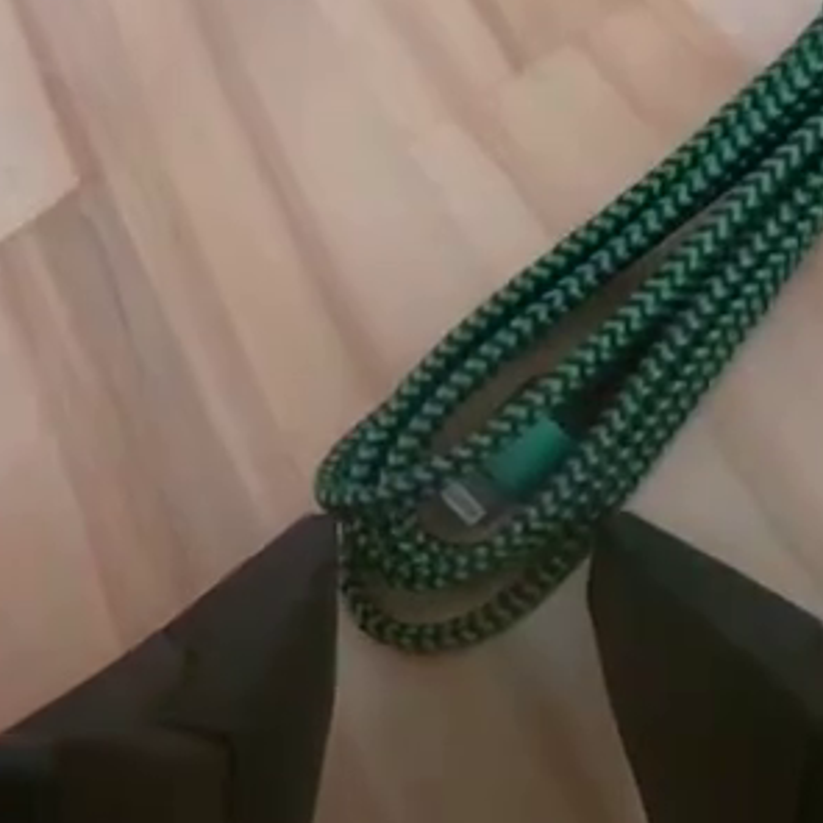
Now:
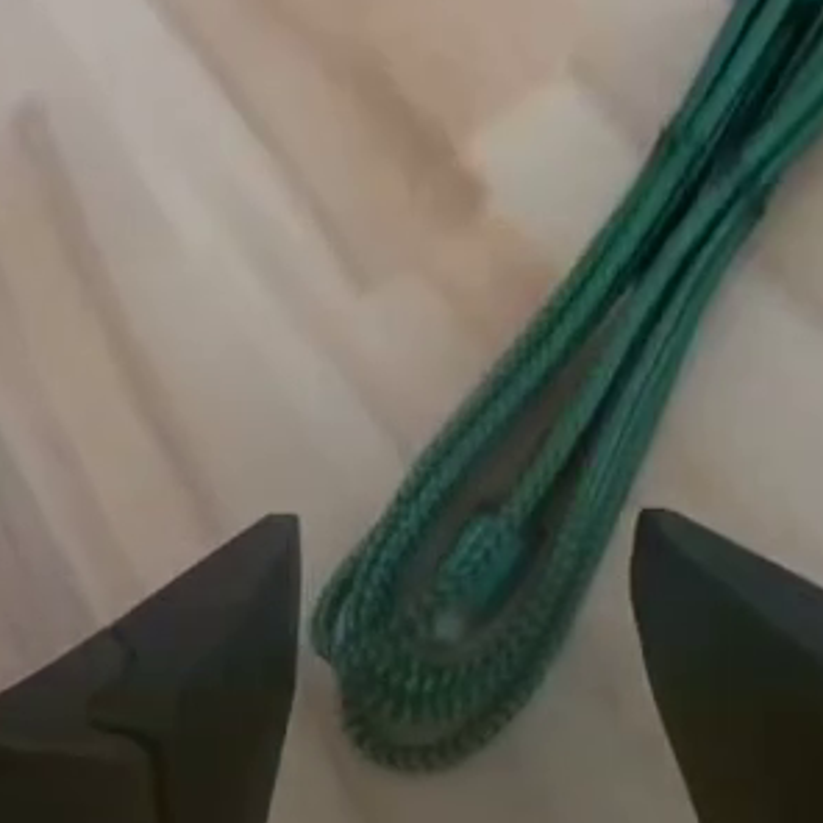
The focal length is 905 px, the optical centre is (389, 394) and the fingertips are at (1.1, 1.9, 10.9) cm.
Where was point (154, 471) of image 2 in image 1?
[275, 250]
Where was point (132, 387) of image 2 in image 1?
[257, 165]
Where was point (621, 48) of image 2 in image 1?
out of view
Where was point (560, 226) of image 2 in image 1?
[748, 3]
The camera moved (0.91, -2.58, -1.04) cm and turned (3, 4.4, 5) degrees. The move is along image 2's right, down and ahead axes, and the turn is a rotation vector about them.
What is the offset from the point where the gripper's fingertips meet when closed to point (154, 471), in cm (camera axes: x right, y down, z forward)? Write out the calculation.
Same point in image 1: (275, 250)
Lens distortion: small
Without the rotation = (275, 250) rotated by (-3, -4.4, -5) degrees = (194, 310)
Parallax in y = 310 - 471 = -161 px
Pixels from centre = 310 - 394 = -84 px
Depth = (focal length × move down - pixels from centre × move ahead) / parallax = (905 × (-2.58) - (-84) × (-1.04)) / (-161) = (-2334.9 - 87.36) / (-161) = -2422.26 / (-161) = 15.0 cm
Right of the camera = (x - centre x) × depth / focal length = (154 - 389) × 15.0 / 905 = -3.9 cm
Down from the camera = (y - centre y) × depth / focal length = (471 - 394) × 15.0 / 905 = 1.3 cm
Offset = (right, down, depth) - fingertips = (-3.9, 1.3, 15.0) - (1.1, 1.9, 10.9) = (-5.0, -0.6, 4.1) cm
Between the fingers? no
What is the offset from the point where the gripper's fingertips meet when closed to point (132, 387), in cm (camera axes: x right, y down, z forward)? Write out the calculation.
Same point in image 1: (257, 165)
Lens distortion: small
Without the rotation = (257, 165) rotated by (-3, -4.4, -5) degrees = (169, 227)
Parallax in y = 227 - 387 = -160 px
Pixels from centre = 227 - 394 = -167 px
Depth = (focal length × move down - pixels from centre × move ahead) / parallax = (905 × (-2.58) - (-167) × (-1.04)) / (-160) = (-2334.9 - 173.68) / (-160) = -2508.58 / (-160) = 15.7 cm
Right of the camera = (x - centre x) × depth / focal length = (132 - 389) × 15.7 / 905 = -4.5 cm
Down from the camera = (y - centre y) × depth / focal length = (387 - 394) × 15.7 / 905 = -0.1 cm
Offset = (right, down, depth) - fingertips = (-4.5, -0.1, 15.7) - (1.1, 1.9, 10.9) = (-5.6, -2.0, 4.8) cm
Between the fingers? no
